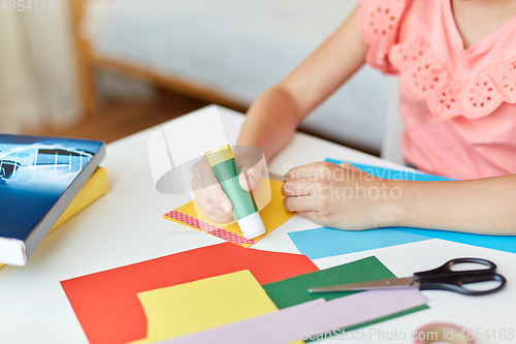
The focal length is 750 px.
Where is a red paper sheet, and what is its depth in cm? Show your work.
Position in the image: (123, 284)
Edge pixels: (73, 309), (307, 257)
Size in the image = √((307 − 73)² + (309 − 257)²) = 240 px
Real size ≈ 20.0 cm
Distance = focal length × real size ÷ size in the image = 750 × 20.0 ÷ 240 = 62.5 cm
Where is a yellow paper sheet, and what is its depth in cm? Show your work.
Position in the image: (202, 305)
Edge pixels: (147, 317), (264, 291)
Size in the image = √((264 − 147)² + (317 − 291)²) = 120 px
Real size ≈ 9.6 cm
Distance = focal length × real size ÷ size in the image = 750 × 9.6 ÷ 120 = 60.0 cm
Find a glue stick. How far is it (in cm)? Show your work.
Position in the image: (236, 192)
Edge pixels: (216, 149), (257, 236)
Size in the image = √((257 − 216)² + (236 − 149)²) = 96 px
Real size ≈ 8.7 cm
Distance = focal length × real size ÷ size in the image = 750 × 8.7 ÷ 96 = 68.0 cm
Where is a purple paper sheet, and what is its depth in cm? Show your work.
Position in the image: (309, 318)
Edge pixels: (162, 343), (426, 298)
Size in the image = √((426 − 162)² + (343 − 298)²) = 268 px
Real size ≈ 20.7 cm
Distance = focal length × real size ÷ size in the image = 750 × 20.7 ÷ 268 = 57.9 cm
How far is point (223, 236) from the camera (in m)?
0.683
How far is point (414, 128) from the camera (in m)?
0.921
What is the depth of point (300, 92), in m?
0.918
